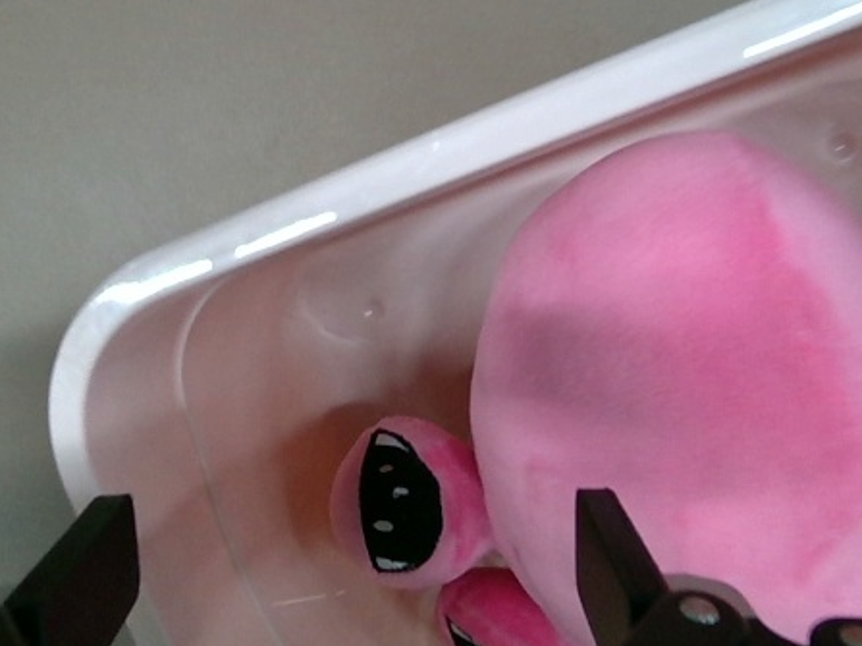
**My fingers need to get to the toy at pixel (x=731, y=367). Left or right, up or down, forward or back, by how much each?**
0.091 m to the right; 0.024 m up; 0.022 m forward

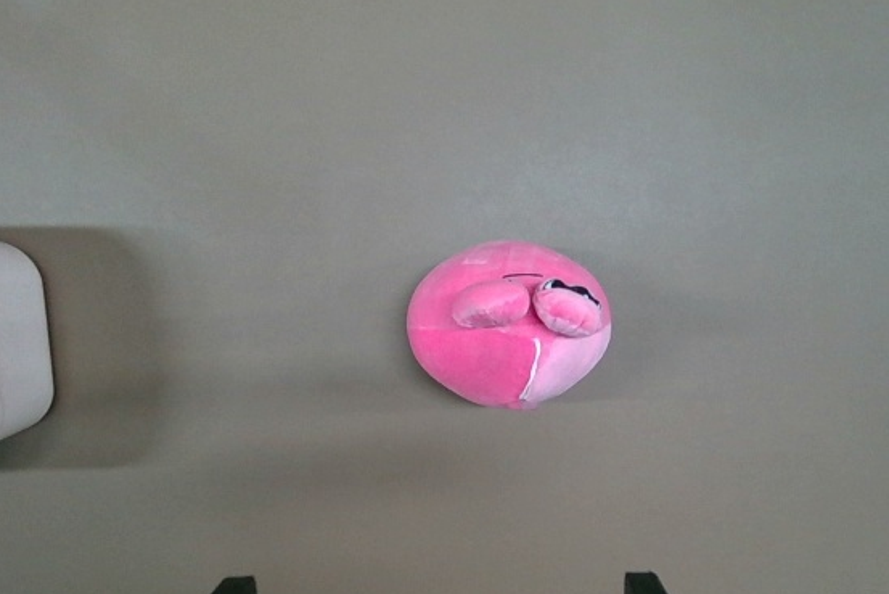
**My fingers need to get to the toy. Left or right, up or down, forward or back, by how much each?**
0.035 m to the right; 0.047 m up; 0.344 m forward

